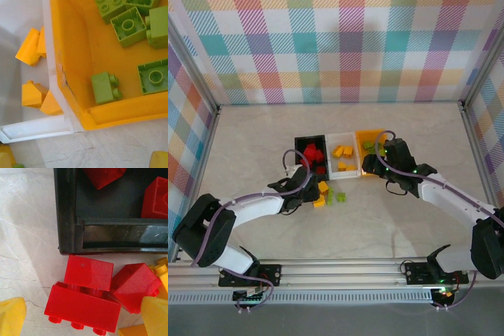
To line the gripper up with the orange bin located at x=70, y=22, it should move 1.0 cm to the left and 4.8 cm up.
Looking down the gripper's axis, the fingertips are behind the orange bin located at x=70, y=22 by 15.0 cm.
